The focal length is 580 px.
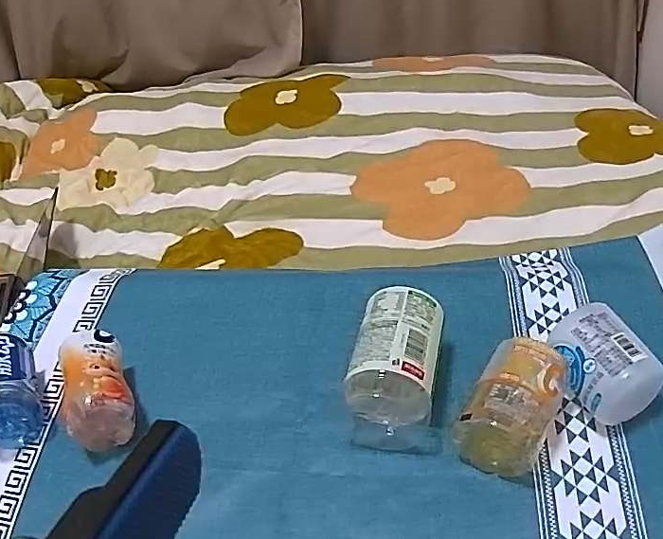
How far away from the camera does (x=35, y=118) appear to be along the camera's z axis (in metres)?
1.41

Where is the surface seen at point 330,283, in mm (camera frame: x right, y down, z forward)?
(-1, 13, 541)

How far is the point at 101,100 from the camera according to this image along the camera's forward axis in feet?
4.45

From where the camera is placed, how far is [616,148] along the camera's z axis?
3.111 feet

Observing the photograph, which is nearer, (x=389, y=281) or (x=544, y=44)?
(x=389, y=281)

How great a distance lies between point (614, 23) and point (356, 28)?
69.5 centimetres

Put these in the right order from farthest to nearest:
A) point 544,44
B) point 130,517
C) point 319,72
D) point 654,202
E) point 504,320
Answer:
point 544,44 > point 319,72 > point 654,202 > point 504,320 > point 130,517

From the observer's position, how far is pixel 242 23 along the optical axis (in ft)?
4.59

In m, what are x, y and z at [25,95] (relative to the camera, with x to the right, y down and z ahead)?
(-0.892, -0.480, 1.444)

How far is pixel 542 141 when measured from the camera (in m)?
1.01

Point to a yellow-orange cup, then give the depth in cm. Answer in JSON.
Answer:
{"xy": [510, 404], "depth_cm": 34.1}

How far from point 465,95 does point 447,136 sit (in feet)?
0.56

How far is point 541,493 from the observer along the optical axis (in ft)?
1.14

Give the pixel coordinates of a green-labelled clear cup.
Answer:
[395, 368]

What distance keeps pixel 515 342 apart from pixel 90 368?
12.46 inches

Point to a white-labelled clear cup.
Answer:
(605,362)

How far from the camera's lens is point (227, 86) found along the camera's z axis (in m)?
1.34

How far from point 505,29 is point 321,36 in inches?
19.50

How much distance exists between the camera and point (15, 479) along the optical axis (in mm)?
411

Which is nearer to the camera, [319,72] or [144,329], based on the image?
[144,329]
